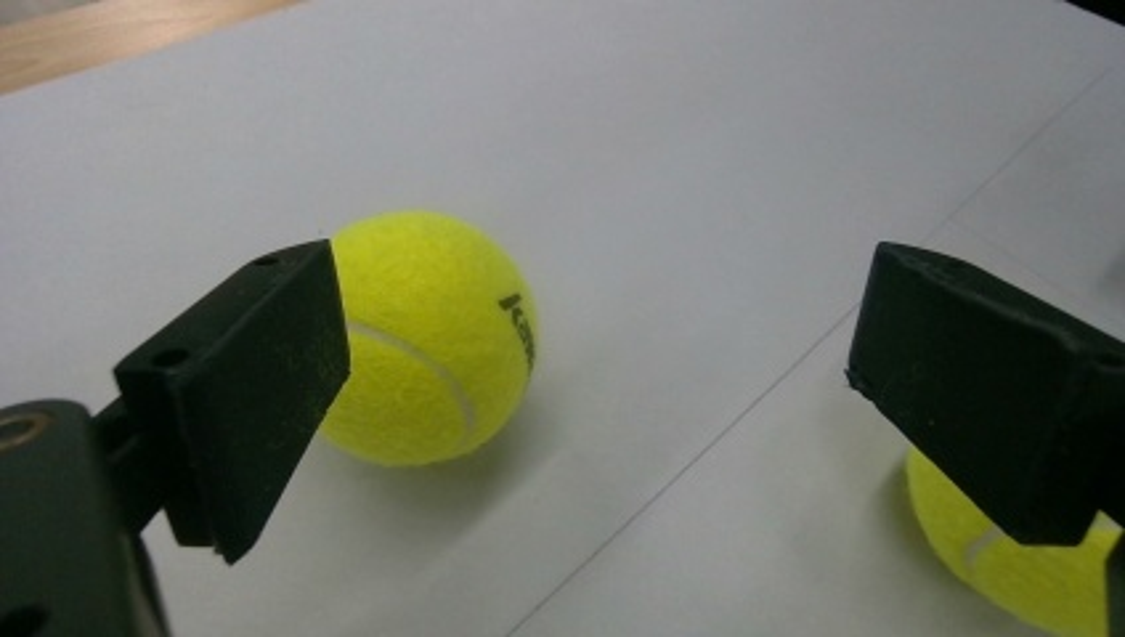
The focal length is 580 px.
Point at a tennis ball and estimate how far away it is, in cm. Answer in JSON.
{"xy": [439, 306], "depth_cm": 12.7}
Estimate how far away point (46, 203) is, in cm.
20.7
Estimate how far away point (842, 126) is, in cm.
27.7
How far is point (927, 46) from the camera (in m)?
0.328
